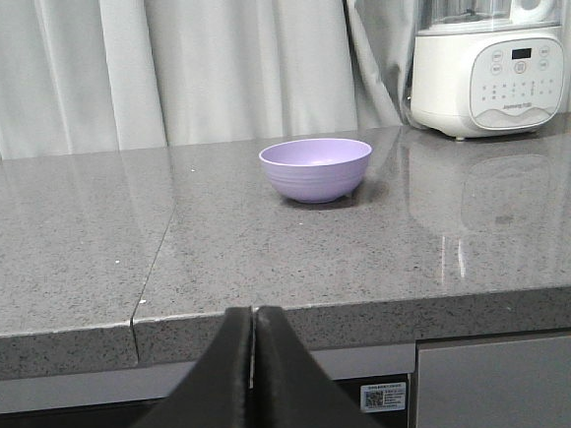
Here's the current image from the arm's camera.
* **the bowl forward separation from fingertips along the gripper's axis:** 42.1 centimeters
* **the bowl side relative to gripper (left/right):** right
